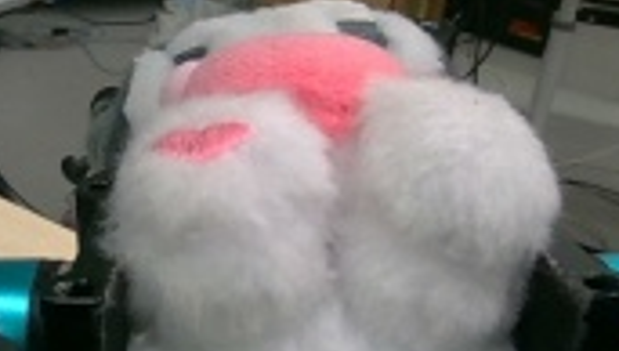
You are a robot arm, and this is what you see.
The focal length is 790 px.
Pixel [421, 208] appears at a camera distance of 8.1 cm.
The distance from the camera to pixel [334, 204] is 8.5 cm.
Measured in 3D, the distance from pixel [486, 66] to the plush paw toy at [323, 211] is 267.4 cm.
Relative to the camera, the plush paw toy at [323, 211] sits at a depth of 8.4 cm.
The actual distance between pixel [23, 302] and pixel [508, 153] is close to 5.3 cm.
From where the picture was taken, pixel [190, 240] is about 8.0 cm away.
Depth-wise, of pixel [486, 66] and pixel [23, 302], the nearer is pixel [23, 302].
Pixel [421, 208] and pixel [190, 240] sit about 2.4 cm from each other.
